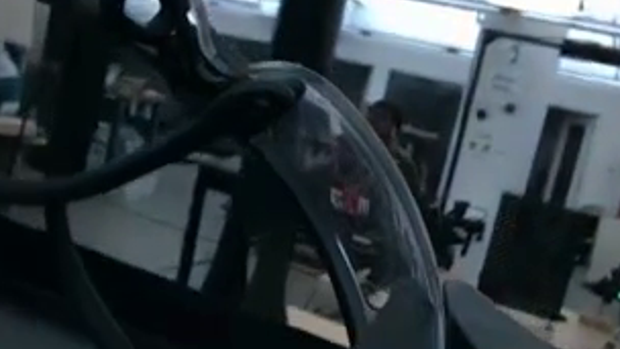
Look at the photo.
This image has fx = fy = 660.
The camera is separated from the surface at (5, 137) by 256 centimeters.
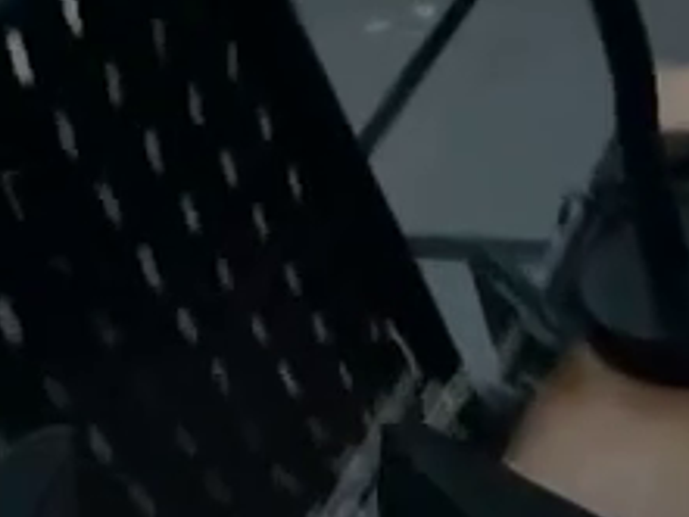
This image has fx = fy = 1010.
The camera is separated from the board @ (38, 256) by 33 centimeters.
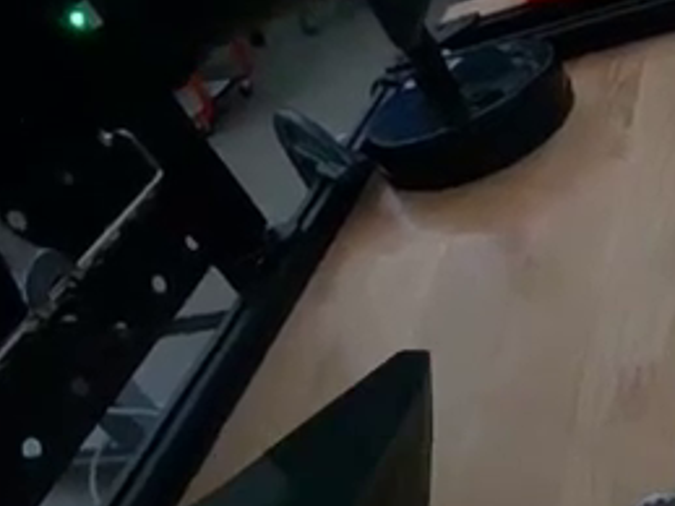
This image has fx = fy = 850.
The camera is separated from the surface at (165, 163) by 44 centimeters.
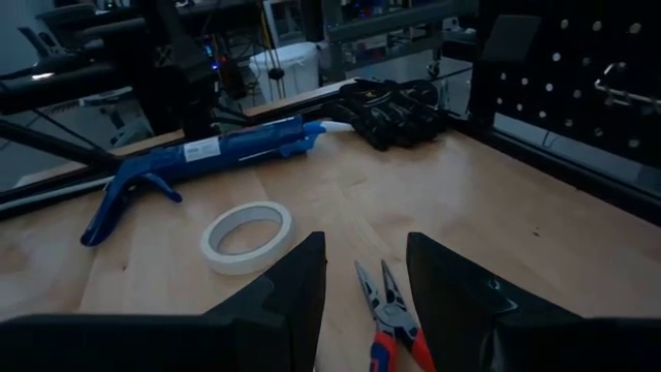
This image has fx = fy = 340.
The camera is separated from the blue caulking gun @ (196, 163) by 49 centimeters.
